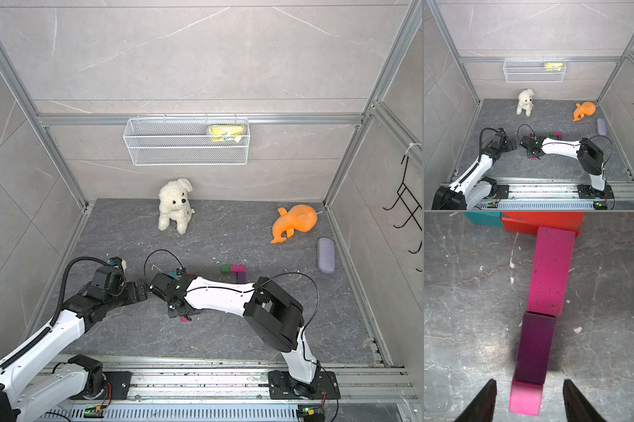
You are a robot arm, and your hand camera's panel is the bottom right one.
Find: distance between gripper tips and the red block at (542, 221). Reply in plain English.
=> Distance from the fingertips to the red block at (542, 221): 11.6 centimeters.
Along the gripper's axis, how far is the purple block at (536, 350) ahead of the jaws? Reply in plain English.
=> Counting only the direction the gripper points, the purple block at (536, 350) is ahead of the jaw tips by 1.7 centimeters.
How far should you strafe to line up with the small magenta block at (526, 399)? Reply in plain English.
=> With respect to the gripper tips, the lateral displacement of the small magenta block at (526, 399) is 0.5 centimeters left.
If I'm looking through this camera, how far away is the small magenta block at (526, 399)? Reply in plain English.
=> Along the camera's viewing axis, the small magenta block at (526, 399) is 10.8 centimeters out.
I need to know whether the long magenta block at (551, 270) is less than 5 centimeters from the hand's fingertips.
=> Nope
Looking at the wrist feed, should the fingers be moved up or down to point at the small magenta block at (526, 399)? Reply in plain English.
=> To be aimed dead at the small magenta block at (526, 399), I should move in my camera view down.
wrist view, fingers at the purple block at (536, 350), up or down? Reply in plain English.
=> In the camera picture, the jaws need to travel toward the purple block at (536, 350) by going up.
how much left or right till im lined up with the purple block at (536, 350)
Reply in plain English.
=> For the fingers to line up with the purple block at (536, 350), the hand should shift 0.3 centimeters right.
